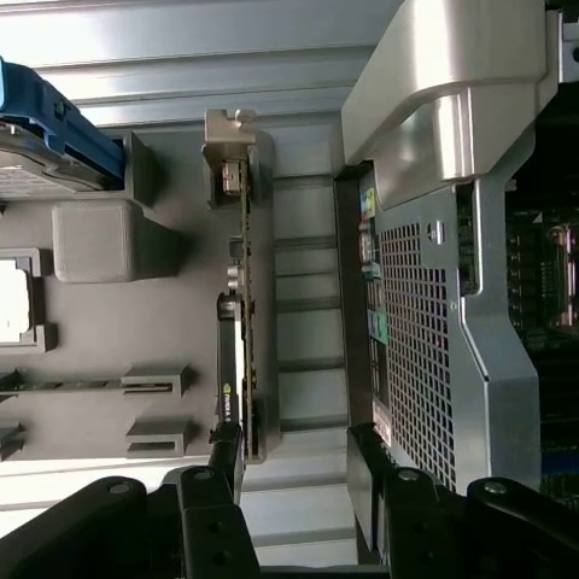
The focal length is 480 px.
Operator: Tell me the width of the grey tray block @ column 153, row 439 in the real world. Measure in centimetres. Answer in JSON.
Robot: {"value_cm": 2.3}
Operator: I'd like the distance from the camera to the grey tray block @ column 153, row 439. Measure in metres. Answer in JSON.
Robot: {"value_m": 0.287}
